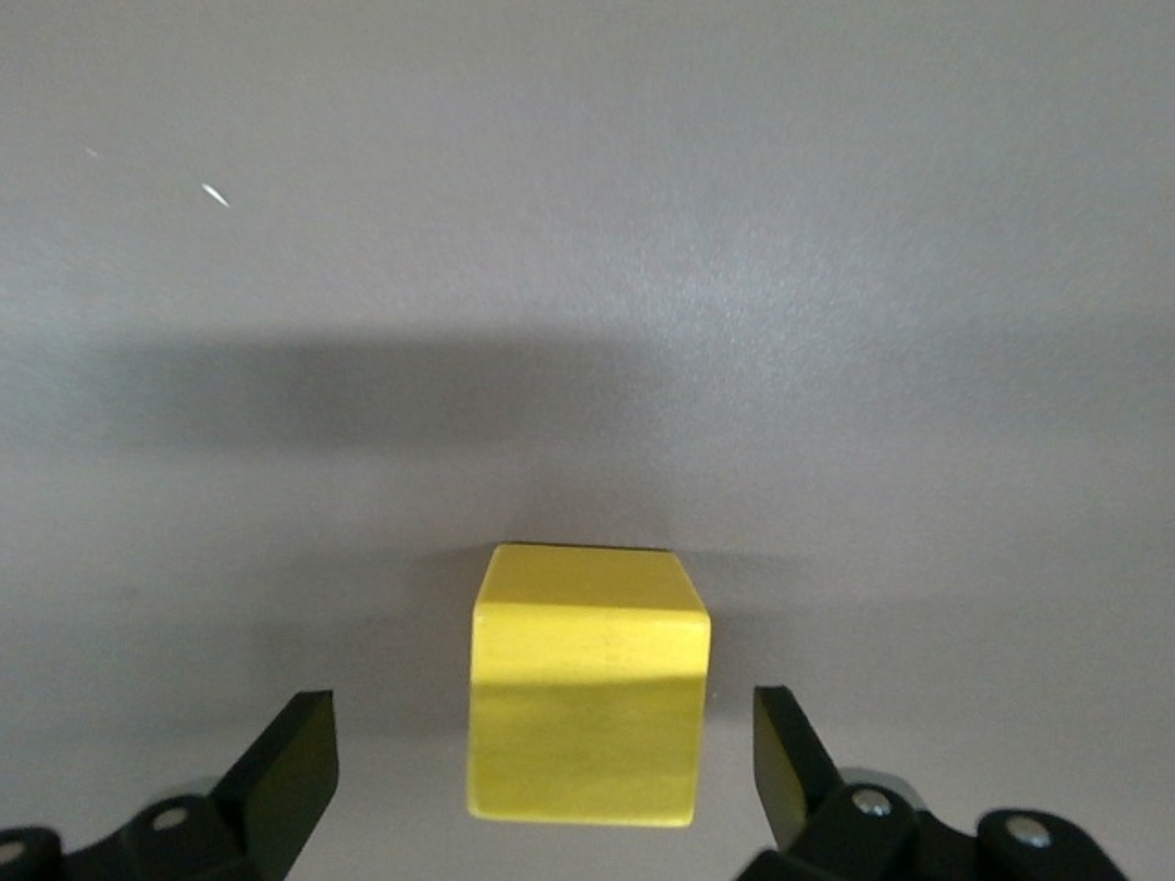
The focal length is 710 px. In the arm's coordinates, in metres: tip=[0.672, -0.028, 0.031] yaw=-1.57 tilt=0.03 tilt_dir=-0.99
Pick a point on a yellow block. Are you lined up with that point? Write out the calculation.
Yellow block: at (590, 634)
Spot straight below the gripper: (545, 701)
Offset right in the image ≈ 0.010 m
Offset up in the image ≈ 0.022 m
Image right, in the arm's axes = (cos(yaw), sin(yaw)) = (cos(-1.57), sin(-1.57)) = (0.001, -1.000)
Image up, in the arm's axes = (-sin(yaw), cos(yaw)) = (1.000, 0.001)
Move = offset right · image right + offset up · image up = 0.010 · (0.001, -1.000) + 0.022 · (1.000, 0.001) = (0.022, -0.010) m
Target = tip + move = (0.672, -0.028) + (0.022, -0.010) = (0.694, -0.038) m
Length of the move = √(0.022² + (-0.010)²) = 0.024 m
Lined up (within 0.02 m)? 0.024 ≥ 0.02, so no
